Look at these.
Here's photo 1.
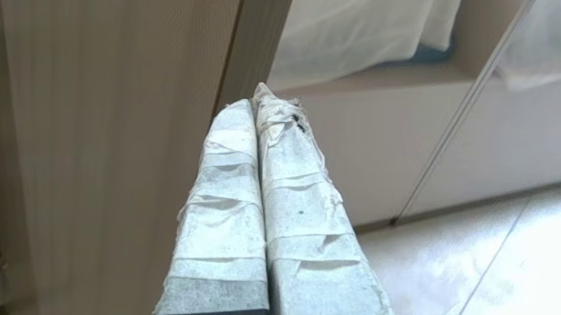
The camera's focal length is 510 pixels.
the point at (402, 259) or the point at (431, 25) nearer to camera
It's the point at (431, 25).
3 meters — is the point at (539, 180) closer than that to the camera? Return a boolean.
True
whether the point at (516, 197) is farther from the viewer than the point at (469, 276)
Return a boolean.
True
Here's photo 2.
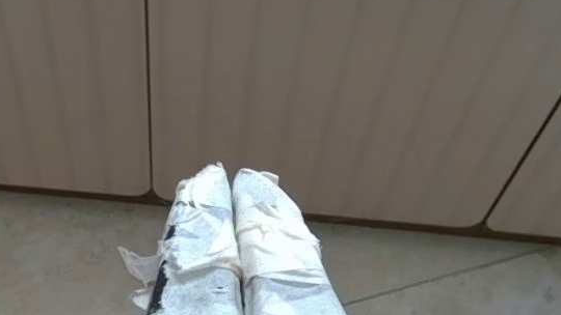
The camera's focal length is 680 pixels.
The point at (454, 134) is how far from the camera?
0.80 meters.
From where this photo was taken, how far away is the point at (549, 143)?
I'd estimate 0.81 meters.
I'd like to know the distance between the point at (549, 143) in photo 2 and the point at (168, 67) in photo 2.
Somewhere around 0.43 meters.
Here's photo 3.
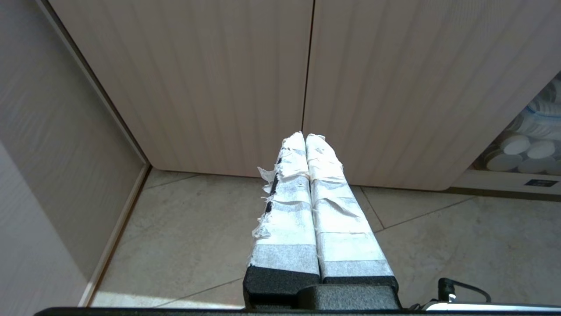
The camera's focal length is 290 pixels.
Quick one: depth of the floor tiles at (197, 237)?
I'd say 0.78 meters.
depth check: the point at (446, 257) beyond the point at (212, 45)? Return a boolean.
True
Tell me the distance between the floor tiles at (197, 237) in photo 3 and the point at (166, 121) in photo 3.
That's roughly 0.33 meters.
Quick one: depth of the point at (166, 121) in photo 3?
Estimated at 0.67 meters.
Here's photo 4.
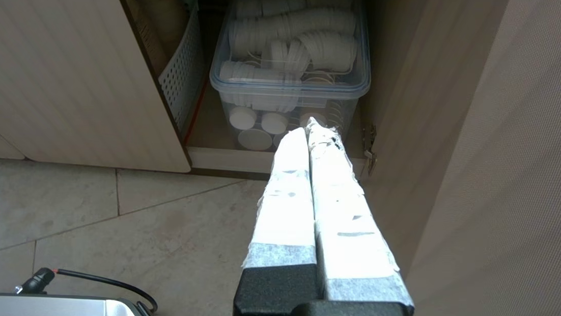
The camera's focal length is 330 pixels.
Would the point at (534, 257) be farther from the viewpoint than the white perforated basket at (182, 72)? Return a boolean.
False
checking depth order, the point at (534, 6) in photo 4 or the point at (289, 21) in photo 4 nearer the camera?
That would be the point at (534, 6) in photo 4.
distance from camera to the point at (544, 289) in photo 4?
Its depth is about 0.23 meters.
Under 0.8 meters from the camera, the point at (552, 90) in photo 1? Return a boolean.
False
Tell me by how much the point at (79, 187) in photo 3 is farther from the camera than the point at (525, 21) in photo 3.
The point at (79, 187) in photo 3 sits 0.21 meters further back.
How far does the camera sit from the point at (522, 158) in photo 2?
It's about 0.83 meters away.
